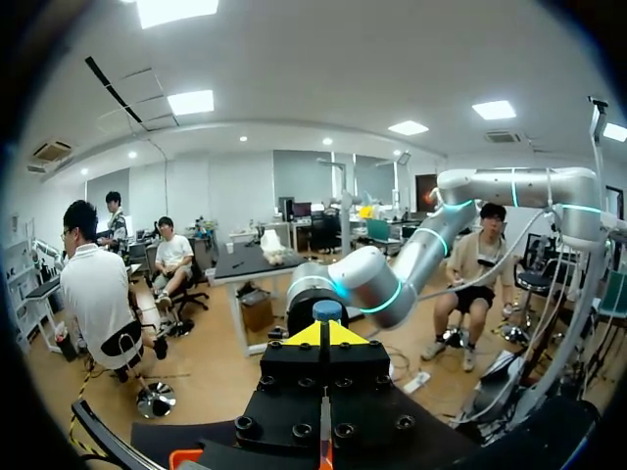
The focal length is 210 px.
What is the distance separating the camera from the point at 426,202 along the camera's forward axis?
6.13 m

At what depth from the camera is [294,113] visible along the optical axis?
2.83 metres

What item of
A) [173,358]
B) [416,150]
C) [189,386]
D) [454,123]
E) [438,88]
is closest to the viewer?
[189,386]

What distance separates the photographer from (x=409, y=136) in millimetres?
3982

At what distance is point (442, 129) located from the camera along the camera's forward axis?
125.71 inches

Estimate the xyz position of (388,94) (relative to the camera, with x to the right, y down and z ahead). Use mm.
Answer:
(869, -2013, 2146)

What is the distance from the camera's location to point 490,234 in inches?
42.05

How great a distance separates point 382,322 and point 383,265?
11.7cm

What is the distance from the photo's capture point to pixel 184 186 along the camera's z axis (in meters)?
3.77

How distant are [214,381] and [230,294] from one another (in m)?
0.72

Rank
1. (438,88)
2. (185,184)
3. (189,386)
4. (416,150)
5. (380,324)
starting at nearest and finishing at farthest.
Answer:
(380,324)
(189,386)
(438,88)
(185,184)
(416,150)

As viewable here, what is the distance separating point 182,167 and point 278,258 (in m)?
4.04

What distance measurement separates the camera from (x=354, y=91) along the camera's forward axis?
2144 millimetres

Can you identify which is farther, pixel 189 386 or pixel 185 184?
pixel 185 184

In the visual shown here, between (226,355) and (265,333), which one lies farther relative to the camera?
(265,333)

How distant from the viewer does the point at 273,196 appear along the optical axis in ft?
16.15

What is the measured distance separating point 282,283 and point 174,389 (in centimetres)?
221.1

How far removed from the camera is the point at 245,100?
2.13m

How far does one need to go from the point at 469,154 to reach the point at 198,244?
6.67 m

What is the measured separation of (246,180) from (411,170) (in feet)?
17.60

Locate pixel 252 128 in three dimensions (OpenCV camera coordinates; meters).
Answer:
(-1.220, -1.997, 3.022)

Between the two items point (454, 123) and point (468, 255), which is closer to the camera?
point (468, 255)

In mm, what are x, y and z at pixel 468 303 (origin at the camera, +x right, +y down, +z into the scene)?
(1062, 425, 1209)
